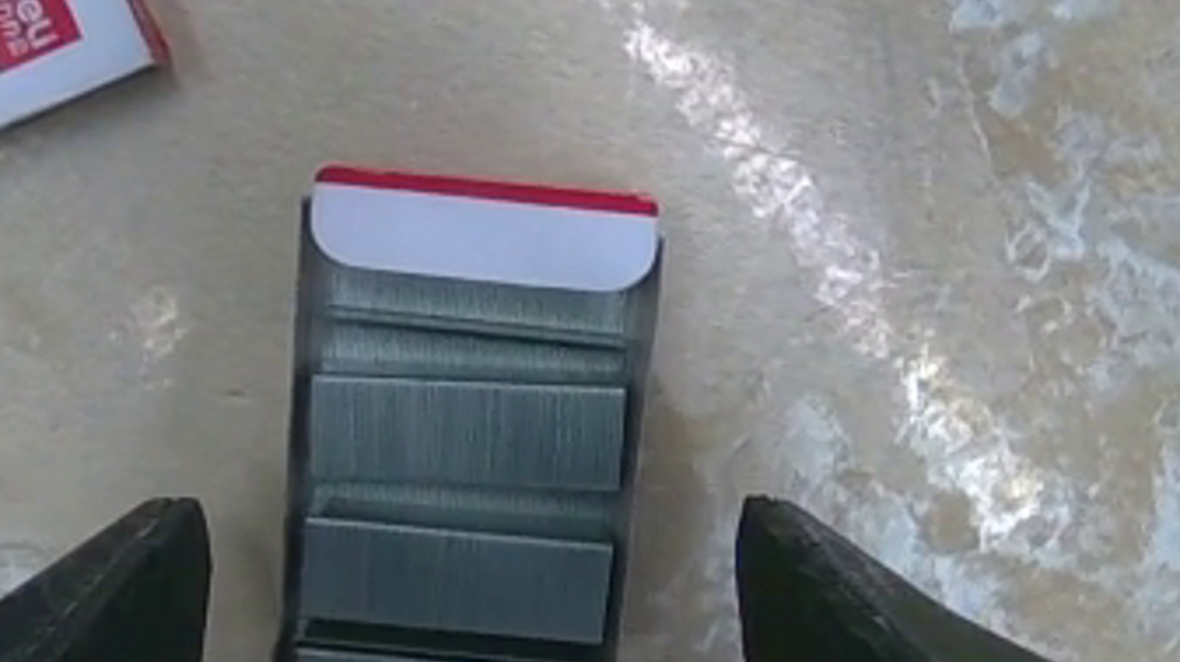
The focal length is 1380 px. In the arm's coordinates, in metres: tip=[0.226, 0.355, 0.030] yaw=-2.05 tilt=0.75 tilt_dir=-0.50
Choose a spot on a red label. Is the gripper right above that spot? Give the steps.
Red label: at (22, 12)
Where the gripper would land: (469, 511)
Gap right in the image ≈ -0.047 m
Gap up in the image ≈ 0.056 m
Image right, in the arm's axes = (cos(yaw), sin(yaw)) = (cos(-2.05), sin(-2.05)) = (-0.461, -0.887)
Image up, in the arm's axes = (-sin(yaw), cos(yaw)) = (0.887, -0.461)
Move = gap right × image right + gap up × image up = -0.047 × (-0.461, -0.887) + 0.056 × (0.887, -0.461) = (0.071, 0.016) m
Goal = tip + move = (0.226, 0.355) + (0.071, 0.016) = (0.297, 0.371) m
Distance to move = √(0.071² + 0.016²) = 0.073 m
Lined up (within 0.02 m)? 0.073 ≥ 0.02, so no
